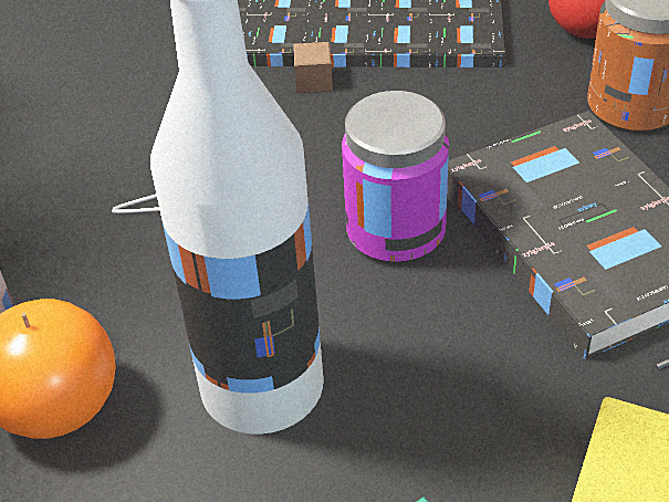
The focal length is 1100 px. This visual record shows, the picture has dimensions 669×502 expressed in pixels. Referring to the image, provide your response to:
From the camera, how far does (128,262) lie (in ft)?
2.493

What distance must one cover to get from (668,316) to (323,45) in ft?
1.157

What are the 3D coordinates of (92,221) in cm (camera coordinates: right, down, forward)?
(-17.2, -2.1, 79.0)

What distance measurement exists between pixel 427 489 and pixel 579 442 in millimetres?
95

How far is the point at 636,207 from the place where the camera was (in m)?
0.742

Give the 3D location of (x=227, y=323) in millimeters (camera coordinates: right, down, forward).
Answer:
(-57, 38, 584)

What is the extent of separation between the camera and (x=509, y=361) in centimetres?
68.4

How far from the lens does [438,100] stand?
0.870 meters

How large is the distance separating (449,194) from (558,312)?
140mm

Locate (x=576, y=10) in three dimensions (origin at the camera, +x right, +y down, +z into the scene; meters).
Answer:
(0.195, -0.193, 0.879)

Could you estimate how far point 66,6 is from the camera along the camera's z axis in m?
0.987

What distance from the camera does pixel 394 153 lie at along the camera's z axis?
67.7 cm

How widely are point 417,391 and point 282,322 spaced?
121mm

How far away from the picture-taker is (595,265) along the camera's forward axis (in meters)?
0.706

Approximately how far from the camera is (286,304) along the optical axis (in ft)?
1.922

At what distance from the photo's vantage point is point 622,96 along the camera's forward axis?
2.652 feet
